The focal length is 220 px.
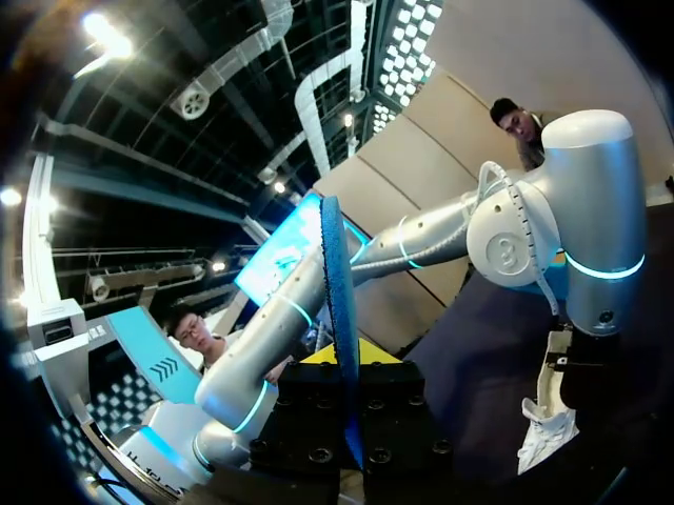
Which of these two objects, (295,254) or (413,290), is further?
(413,290)

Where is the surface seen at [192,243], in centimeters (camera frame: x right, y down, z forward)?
(-463.3, -44.0, 521.4)

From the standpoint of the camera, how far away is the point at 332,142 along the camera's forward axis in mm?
6438

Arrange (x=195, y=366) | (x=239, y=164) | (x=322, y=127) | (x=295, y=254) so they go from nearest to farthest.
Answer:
(x=295, y=254) < (x=195, y=366) < (x=239, y=164) < (x=322, y=127)

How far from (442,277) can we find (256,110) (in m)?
5.188

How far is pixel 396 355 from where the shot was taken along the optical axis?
2.244m

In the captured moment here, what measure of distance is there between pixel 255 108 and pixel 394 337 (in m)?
5.350

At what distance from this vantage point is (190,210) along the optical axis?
4.192 m

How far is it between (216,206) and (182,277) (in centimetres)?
249.9

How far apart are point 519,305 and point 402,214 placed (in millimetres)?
1702

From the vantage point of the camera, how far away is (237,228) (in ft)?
20.892

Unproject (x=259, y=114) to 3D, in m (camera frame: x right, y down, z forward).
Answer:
(-2.210, -3.457, 4.143)

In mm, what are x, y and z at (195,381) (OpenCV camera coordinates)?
(-1744, 1366, 1725)

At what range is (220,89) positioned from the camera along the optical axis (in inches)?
111.09

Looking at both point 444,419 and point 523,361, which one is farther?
point 444,419

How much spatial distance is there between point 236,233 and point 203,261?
56.40 inches

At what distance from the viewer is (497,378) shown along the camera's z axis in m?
0.429

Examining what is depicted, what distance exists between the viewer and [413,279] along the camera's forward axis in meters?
2.006

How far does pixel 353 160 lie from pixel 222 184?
15.729 ft

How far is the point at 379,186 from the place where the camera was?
2.136 metres

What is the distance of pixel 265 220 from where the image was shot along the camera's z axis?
7.122 m

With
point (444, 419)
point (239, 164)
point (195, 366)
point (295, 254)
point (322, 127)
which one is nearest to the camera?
point (444, 419)

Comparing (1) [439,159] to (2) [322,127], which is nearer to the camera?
(1) [439,159]
